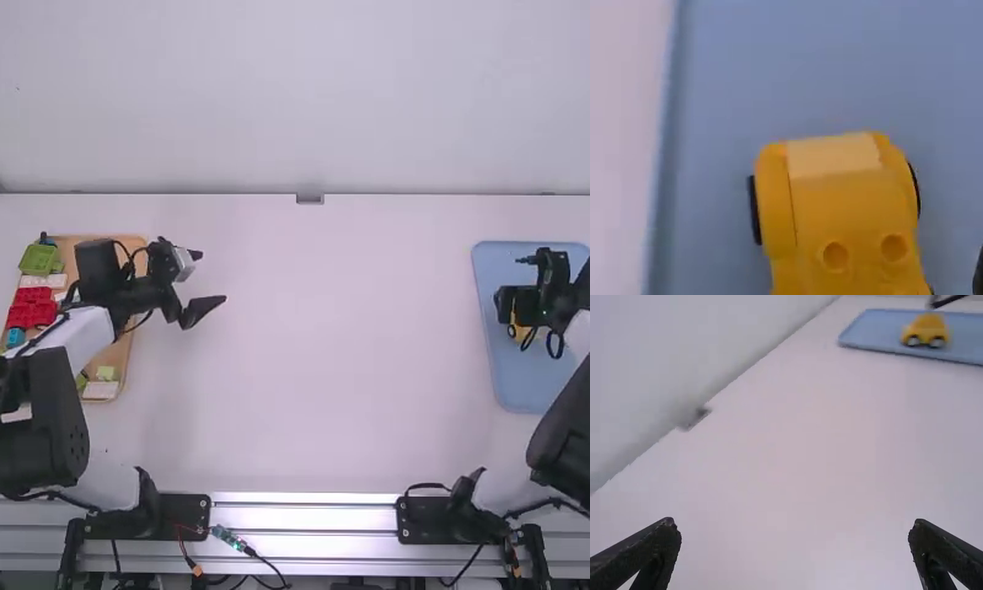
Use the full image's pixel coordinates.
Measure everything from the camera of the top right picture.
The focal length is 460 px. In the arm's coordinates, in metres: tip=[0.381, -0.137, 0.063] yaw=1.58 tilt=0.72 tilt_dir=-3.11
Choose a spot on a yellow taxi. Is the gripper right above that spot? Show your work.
Yellow taxi: at (849, 250)
Spot straight below the gripper: (760, 253)
Gap right in the picture ≈ 0.027 m
Gap up in the picture ≈ 0.002 m
Picture right, in the arm's axes = (cos(yaw), sin(yaw)) = (cos(1.58), sin(1.58)) = (-0.009, 1.000)
Picture up, in the arm's axes = (-sin(yaw), cos(yaw)) = (-1.000, -0.009)
Move = gap right × picture right + gap up × picture up = 0.027 × (-0.009, 1.000) + 0.002 × (-1.000, -0.009) = (-0.002, 0.027) m
New position = tip + move = (0.381, -0.137) + (-0.002, 0.027) = (0.379, -0.110) m
Length of the move = √((-0.002)² + 0.027²) = 0.027 m
Lined up (within 0.02 m)? 0.027 ≥ 0.02, so no
